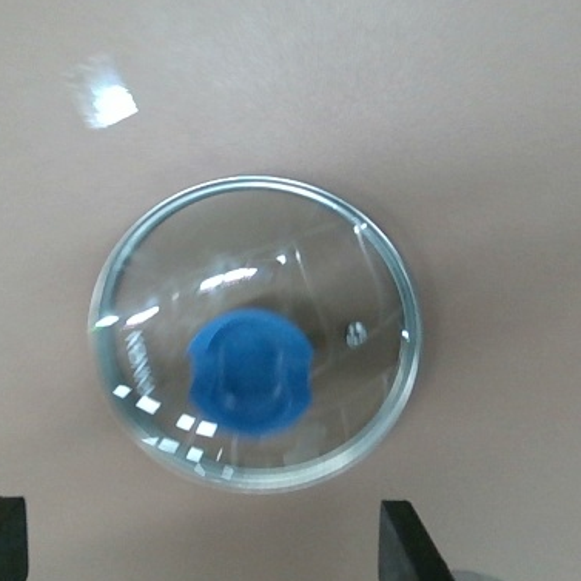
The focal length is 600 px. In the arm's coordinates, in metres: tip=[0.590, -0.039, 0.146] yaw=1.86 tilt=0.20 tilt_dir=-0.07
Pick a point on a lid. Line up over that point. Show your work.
Lid: pixel (255, 321)
Spot straight below the gripper: (238, 356)
Offset right in the image ≈ 0.007 m
Offset up in the image ≈ 0.017 m
Image right, in the arm's axes = (cos(yaw), sin(yaw)) = (cos(1.86), sin(1.86)) = (-0.285, 0.958)
Image up, in the arm's axes = (-sin(yaw), cos(yaw)) = (-0.958, -0.285)
Move = offset right · image right + offset up · image up = 0.007 · (-0.285, 0.958) + 0.017 · (-0.958, -0.285) = (-0.018, 0.002) m
New position = tip + move = (0.590, -0.039) + (-0.018, 0.002) = (0.572, -0.037) m
Length of the move = √((-0.018)² + 0.002²) = 0.018 m
Already lined up (within 0.02 m)? 0.018 < 0.02, so yes
